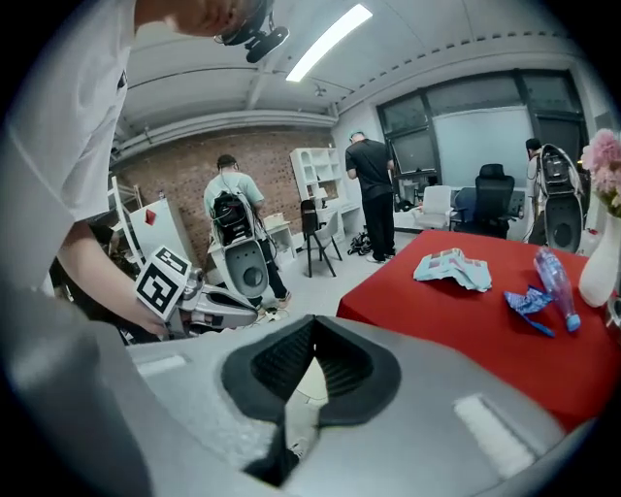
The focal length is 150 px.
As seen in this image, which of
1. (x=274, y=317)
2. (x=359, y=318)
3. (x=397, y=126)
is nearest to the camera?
(x=359, y=318)

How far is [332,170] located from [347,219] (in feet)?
3.74

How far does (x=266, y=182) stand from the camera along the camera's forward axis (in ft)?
8.00

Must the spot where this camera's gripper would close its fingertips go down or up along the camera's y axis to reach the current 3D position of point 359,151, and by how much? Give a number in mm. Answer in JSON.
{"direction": "up", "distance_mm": 1057}

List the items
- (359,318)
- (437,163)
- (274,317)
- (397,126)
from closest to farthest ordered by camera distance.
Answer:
(359,318) → (274,317) → (437,163) → (397,126)

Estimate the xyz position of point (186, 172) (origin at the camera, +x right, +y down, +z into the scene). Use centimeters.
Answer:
(-194.5, -112.9, 170.4)

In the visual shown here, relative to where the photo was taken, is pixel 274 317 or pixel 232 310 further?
pixel 274 317

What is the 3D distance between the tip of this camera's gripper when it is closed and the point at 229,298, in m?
0.20

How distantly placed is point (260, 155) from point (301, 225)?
1530mm

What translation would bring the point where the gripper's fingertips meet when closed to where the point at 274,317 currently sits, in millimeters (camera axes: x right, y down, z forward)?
(-380, 661, 1232)

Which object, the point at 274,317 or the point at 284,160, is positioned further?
the point at 284,160

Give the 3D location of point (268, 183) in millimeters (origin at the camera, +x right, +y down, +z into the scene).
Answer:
(-806, -1106, 2456)

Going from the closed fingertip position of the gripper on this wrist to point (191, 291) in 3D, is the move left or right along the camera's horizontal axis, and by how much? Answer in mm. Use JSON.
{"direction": "left", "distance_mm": 175}

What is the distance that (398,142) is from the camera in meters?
2.32

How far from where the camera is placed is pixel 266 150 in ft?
7.60

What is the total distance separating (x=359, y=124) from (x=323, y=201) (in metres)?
1.81

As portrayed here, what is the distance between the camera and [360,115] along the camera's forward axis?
229.6cm

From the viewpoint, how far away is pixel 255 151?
222.3cm

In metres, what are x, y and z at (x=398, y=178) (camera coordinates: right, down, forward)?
(1.757, -1.397, 2.636)

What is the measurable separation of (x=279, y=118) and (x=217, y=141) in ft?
3.62

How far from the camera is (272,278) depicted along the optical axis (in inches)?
55.95

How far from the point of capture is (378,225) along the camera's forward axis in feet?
5.46

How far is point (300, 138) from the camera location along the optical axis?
2609mm

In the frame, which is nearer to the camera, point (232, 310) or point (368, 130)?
point (232, 310)

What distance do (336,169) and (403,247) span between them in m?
2.09

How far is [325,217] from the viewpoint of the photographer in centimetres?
245.7

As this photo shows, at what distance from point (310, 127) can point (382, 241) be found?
2.84 metres
